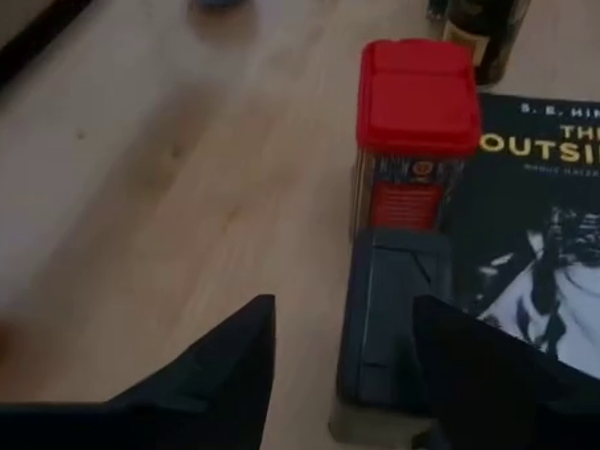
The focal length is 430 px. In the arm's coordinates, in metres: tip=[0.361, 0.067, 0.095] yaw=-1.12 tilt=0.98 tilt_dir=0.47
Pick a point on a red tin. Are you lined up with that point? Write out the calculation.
Red tin: pixel (416, 126)
Where the gripper would land if lowered straight down: (344, 338)
Offset right in the picture ~ 0.032 m
Offset up in the picture ~ 0.083 m
Picture right, in the arm's axes = (cos(yaw), sin(yaw)) = (cos(-1.12), sin(-1.12)) = (0.436, -0.900)
Picture up, in the arm's axes = (-sin(yaw), cos(yaw)) = (0.900, 0.436)
Move = offset right * picture right + offset up * picture up = 0.032 * (0.436, -0.900) + 0.083 * (0.900, 0.436) = (0.089, 0.007) m
New position = tip + move = (0.361, 0.067) + (0.089, 0.007) = (0.450, 0.074) m
Distance to move = sqrt(0.089**2 + 0.007**2) = 0.089 m
Lined up (within 0.02 m)? 0.089 >= 0.02, so no
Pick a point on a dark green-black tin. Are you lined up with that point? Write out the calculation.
Dark green-black tin: pixel (395, 317)
Where the gripper would land if lowered straight down: (344, 338)
Offset right in the picture ~ 0.016 m
Offset up in the picture ~ 0.006 m
Picture right, in the arm's axes = (cos(yaw), sin(yaw)) = (cos(-1.12), sin(-1.12)) = (0.436, -0.900)
Picture up, in the arm's axes = (-sin(yaw), cos(yaw)) = (0.900, 0.436)
Move = offset right * picture right + offset up * picture up = 0.016 * (0.436, -0.900) + 0.006 * (0.900, 0.436) = (0.012, -0.012) m
New position = tip + move = (0.361, 0.067) + (0.012, -0.012) = (0.373, 0.055) m
Distance to move = sqrt(0.012**2 + (-0.012)**2) = 0.017 m
Lined up (within 0.02 m)? 0.017 < 0.02, so yes
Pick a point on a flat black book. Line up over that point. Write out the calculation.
Flat black book: pixel (595, 251)
Where the gripper would land if lowered straight down: (344, 338)
Offset right in the picture ~ 0.126 m
Offset up in the picture ~ 0.067 m
Picture right, in the arm's axes = (cos(yaw), sin(yaw)) = (cos(-1.12), sin(-1.12)) = (0.436, -0.900)
Picture up, in the arm's axes = (-sin(yaw), cos(yaw)) = (0.900, 0.436)
Move = offset right * picture right + offset up * picture up = 0.126 * (0.436, -0.900) + 0.067 * (0.900, 0.436) = (0.115, -0.084) m
New position = tip + move = (0.361, 0.067) + (0.115, -0.084) = (0.476, -0.017) m
Distance to move = sqrt(0.115**2 + (-0.084)**2) = 0.142 m
Lined up before the move (within 0.02 m)? 0.142 >= 0.02, so no
